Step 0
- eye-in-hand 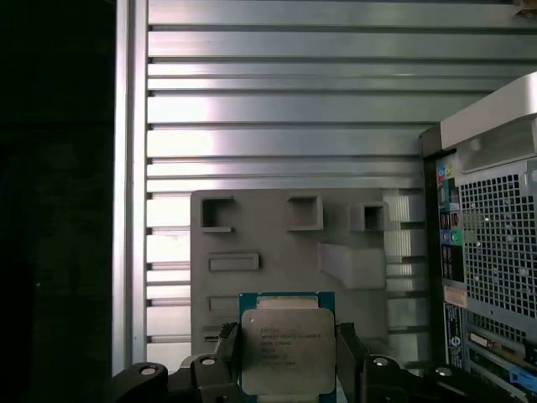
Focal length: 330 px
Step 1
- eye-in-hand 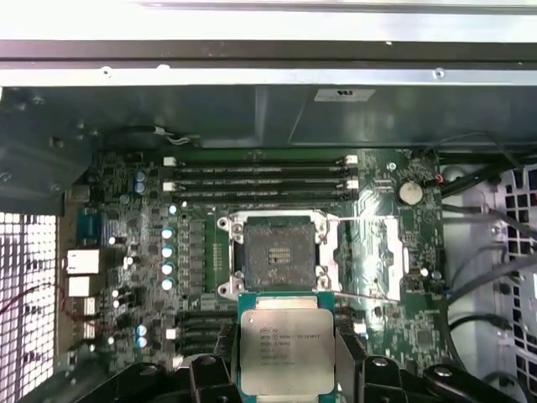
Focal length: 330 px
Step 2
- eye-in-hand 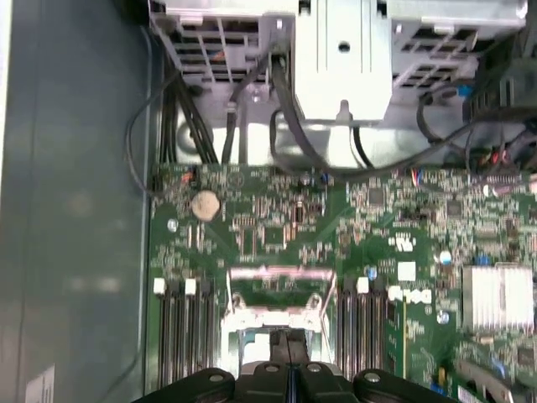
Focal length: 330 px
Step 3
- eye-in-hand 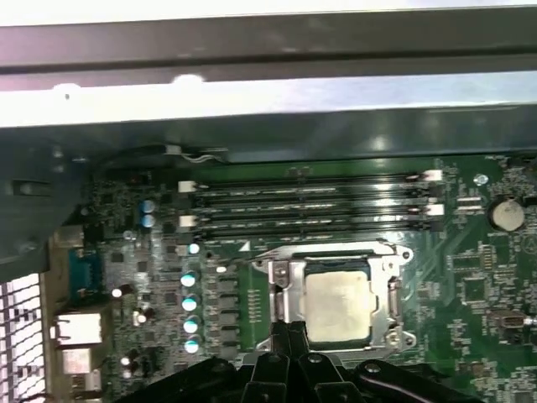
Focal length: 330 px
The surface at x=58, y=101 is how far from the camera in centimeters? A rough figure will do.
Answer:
6
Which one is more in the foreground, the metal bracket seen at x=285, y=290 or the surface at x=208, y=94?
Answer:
surface at x=208, y=94
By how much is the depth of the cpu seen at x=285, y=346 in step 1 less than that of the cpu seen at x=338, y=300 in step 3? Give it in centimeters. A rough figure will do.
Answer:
6
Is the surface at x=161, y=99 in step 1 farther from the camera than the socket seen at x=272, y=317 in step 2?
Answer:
No.
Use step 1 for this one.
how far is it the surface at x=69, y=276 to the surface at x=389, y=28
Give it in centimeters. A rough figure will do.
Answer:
35
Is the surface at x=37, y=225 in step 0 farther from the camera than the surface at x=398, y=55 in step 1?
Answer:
Yes.
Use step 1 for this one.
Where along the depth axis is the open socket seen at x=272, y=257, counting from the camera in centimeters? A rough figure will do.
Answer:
28
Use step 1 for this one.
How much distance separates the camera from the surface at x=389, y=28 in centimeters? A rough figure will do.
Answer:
31
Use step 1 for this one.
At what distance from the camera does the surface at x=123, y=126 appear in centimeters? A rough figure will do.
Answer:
22
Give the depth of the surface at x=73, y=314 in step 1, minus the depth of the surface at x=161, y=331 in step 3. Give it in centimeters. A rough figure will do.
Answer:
4
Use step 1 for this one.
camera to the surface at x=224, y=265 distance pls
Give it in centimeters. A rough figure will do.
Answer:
28
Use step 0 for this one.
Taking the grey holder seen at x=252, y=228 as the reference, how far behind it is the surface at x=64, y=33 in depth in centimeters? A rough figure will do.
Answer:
84
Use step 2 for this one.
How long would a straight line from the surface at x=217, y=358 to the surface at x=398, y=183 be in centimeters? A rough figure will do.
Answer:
18
